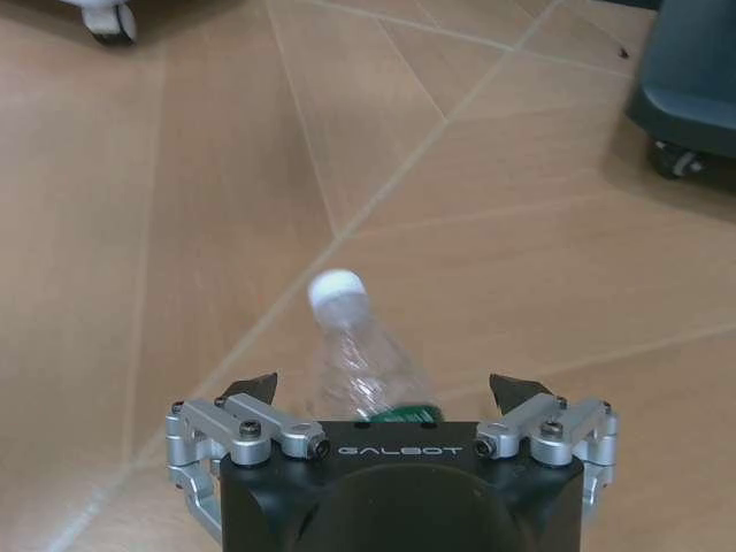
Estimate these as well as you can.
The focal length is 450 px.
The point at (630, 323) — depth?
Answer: ~0.301 m
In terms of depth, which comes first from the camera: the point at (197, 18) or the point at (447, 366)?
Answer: the point at (447, 366)
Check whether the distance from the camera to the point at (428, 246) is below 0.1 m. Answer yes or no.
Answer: no
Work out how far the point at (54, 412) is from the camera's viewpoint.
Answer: ~0.262 m
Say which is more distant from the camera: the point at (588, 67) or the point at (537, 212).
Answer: the point at (588, 67)
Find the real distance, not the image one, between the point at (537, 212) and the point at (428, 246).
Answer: ~0.103 m
